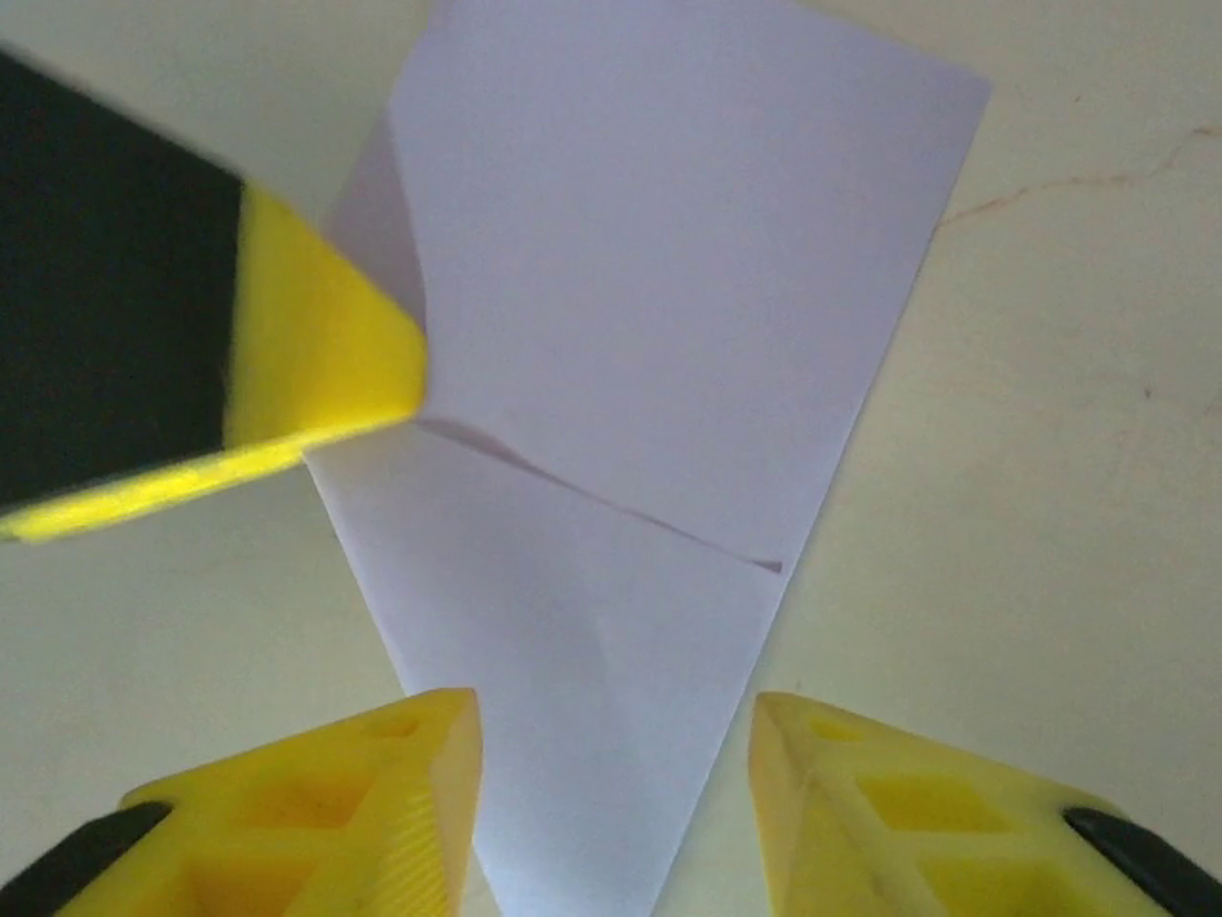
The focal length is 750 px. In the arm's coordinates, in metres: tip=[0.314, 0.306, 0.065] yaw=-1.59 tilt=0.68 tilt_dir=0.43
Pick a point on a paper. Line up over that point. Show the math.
Paper: pixel (631, 507)
Spot straight below the gripper: (706, 670)
Offset right in the picture ≈ -0.016 m
Offset up in the picture ≈ 0.032 m
Picture right, in the arm's axes = (cos(yaw), sin(yaw)) = (cos(-1.59), sin(-1.59)) = (-0.019, -1.000)
Picture up, in the arm's axes = (-sin(yaw), cos(yaw)) = (1.000, -0.019)
Move = offset right × picture right + offset up × picture up = -0.016 × (-0.019, -1.000) + 0.032 × (1.000, -0.019) = (0.032, 0.015) m
New position = tip + move = (0.314, 0.306) + (0.032, 0.015) = (0.346, 0.321) m
Distance to move = √(0.032² + 0.015²) = 0.035 m
Lined up before the move (within 0.02 m)? 0.035 ≥ 0.02, so no
